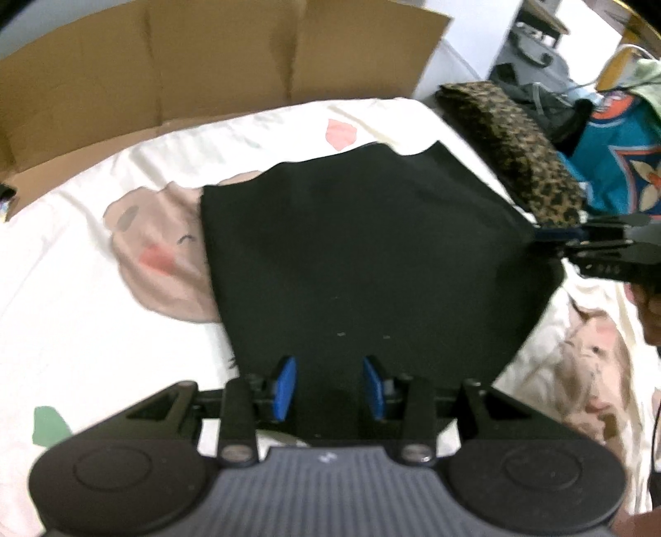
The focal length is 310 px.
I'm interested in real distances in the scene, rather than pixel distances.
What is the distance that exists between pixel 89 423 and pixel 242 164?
0.948 ft

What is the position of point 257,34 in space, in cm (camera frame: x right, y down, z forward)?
(-9.6, -34.2, 29.2)

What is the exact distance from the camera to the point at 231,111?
38.4 centimetres

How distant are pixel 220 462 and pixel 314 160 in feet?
0.872

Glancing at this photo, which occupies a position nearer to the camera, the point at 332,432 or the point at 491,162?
the point at 332,432

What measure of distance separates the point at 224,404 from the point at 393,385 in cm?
5.6

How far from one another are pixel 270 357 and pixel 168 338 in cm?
8.0

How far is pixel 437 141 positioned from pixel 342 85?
17.8 centimetres

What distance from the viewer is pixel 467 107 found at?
1.244 ft

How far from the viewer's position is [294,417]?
17.9 cm

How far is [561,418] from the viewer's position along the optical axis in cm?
20.7

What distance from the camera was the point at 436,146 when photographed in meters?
0.344

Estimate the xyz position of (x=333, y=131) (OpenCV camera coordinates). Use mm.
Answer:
(6, -206, 361)

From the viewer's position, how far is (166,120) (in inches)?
13.93

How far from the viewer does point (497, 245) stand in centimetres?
26.6

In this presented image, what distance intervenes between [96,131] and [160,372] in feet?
1.286

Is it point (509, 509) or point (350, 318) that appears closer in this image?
point (509, 509)

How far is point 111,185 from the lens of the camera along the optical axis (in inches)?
10.05

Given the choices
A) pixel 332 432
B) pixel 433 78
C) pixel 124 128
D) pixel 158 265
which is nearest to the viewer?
pixel 332 432

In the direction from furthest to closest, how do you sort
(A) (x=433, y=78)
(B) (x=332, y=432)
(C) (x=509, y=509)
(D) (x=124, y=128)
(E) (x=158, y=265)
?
(A) (x=433, y=78) > (D) (x=124, y=128) > (E) (x=158, y=265) > (B) (x=332, y=432) > (C) (x=509, y=509)

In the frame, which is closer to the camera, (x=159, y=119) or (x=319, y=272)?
(x=319, y=272)

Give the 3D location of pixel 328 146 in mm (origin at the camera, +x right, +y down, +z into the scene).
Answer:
(-1, -172, 341)

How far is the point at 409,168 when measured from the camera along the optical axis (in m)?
0.281
